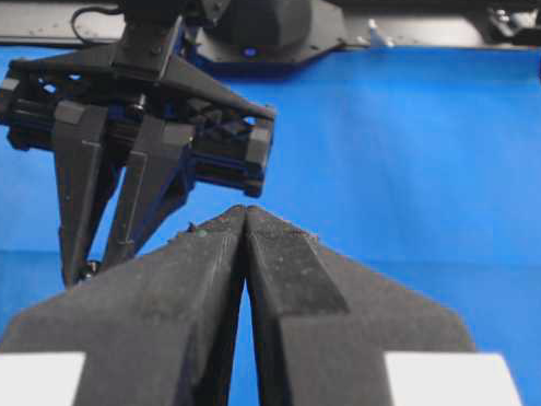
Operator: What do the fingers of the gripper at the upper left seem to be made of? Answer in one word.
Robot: Plastic
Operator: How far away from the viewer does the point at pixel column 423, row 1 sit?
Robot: 85.7 centimetres.
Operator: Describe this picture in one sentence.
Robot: A dark two-fingered gripper at the bottom edge looks out over a plain blue surface, with another black robot gripper reaching in at the upper left.
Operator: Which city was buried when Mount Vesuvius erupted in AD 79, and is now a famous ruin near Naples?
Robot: Pompeii
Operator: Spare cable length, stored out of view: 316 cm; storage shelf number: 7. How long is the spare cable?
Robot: The spare cable is 316 cm long.
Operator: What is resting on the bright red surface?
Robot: The surface is blue, not red.
